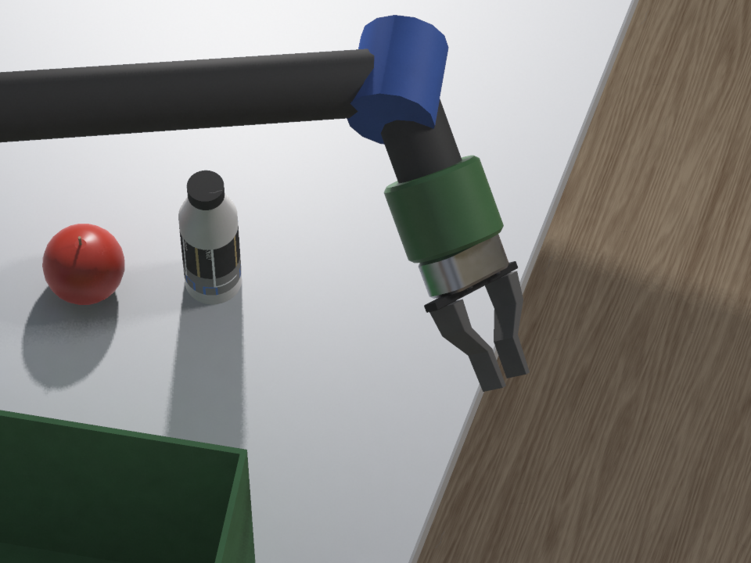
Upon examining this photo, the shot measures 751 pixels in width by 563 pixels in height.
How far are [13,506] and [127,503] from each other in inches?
3.93

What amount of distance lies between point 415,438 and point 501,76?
0.370 m

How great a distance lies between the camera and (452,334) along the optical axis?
210.1 cm

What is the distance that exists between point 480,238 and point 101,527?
0.400 m

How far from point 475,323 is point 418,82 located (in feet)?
1.293

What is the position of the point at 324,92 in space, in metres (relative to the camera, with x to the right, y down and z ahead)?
(-0.036, -0.135, 2.071)

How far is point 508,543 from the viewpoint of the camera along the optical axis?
305.2cm

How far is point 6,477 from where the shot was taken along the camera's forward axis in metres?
2.210

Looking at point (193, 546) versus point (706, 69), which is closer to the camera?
point (193, 546)

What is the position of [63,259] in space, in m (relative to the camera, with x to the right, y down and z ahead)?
(-0.256, -0.018, 2.385)

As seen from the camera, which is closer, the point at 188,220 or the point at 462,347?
the point at 462,347

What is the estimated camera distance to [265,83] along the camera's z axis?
81.12 inches

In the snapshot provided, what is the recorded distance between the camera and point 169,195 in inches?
97.96

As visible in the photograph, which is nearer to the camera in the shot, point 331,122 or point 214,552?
point 214,552

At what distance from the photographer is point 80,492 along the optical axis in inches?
86.97

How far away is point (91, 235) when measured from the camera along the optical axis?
239.4 cm

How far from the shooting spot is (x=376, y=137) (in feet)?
6.925
